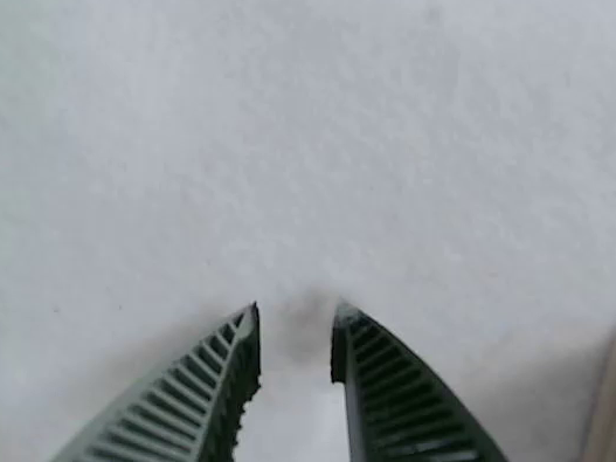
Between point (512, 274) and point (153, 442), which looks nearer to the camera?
point (153, 442)

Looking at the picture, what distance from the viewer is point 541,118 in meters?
0.129

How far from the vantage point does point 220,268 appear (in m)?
0.132

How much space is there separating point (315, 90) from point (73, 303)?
81 mm

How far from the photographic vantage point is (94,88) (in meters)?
0.127

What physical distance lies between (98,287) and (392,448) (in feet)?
0.271

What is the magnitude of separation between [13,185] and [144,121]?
0.121 feet

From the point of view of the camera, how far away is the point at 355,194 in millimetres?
130

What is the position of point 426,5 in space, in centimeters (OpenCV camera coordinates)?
(2.8, -5.3, 12.7)

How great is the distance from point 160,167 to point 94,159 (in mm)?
17

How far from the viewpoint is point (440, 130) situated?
0.129 metres

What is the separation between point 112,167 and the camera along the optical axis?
129 millimetres

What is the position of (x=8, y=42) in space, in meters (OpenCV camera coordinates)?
(-0.073, -0.046, 0.125)

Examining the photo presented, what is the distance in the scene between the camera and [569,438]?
0.139 meters

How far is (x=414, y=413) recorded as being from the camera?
0.313 feet

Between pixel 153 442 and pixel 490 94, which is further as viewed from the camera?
pixel 490 94

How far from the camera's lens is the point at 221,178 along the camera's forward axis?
130 millimetres

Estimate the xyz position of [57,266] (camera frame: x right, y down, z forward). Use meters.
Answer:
(-0.063, 0.009, 0.131)

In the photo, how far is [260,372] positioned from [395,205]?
52 mm

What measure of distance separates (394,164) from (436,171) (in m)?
0.010

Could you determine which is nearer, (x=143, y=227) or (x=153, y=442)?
(x=153, y=442)
